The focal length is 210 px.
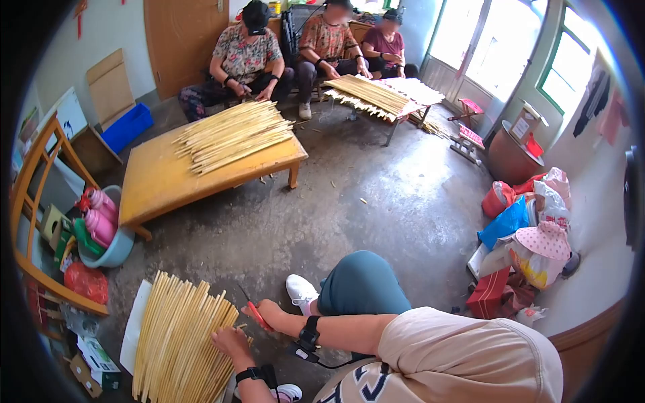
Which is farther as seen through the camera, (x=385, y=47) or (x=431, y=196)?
(x=385, y=47)

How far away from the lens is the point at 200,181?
725mm

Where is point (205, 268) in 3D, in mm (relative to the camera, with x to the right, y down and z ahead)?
(-526, 307, 767)

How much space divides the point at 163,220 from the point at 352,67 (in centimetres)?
176.3

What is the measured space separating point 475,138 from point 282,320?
1969 mm

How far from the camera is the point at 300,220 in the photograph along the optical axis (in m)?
0.970

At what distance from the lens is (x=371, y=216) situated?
1047mm

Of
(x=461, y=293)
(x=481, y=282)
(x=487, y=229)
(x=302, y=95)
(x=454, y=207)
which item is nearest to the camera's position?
(x=481, y=282)

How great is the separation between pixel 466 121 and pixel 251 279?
101.91 inches

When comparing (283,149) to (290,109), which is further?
(290,109)

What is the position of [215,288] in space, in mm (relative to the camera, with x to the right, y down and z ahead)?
(-461, 382, 729)

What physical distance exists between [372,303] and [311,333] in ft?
0.440

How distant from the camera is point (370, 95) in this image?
3.735ft

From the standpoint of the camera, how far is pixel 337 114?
5.089 feet

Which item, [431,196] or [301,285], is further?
[431,196]

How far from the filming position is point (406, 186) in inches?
47.55

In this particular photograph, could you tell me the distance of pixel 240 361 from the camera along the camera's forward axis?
343mm

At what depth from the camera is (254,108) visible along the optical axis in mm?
1052

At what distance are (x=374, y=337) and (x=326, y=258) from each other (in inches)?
22.97

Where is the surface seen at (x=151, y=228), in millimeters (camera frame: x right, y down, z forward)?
(-903, 152, 790)

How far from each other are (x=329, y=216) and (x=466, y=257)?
83.6 cm

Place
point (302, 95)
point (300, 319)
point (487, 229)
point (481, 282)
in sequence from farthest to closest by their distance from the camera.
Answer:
point (302, 95) > point (487, 229) > point (481, 282) > point (300, 319)

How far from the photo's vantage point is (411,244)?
37.60 inches
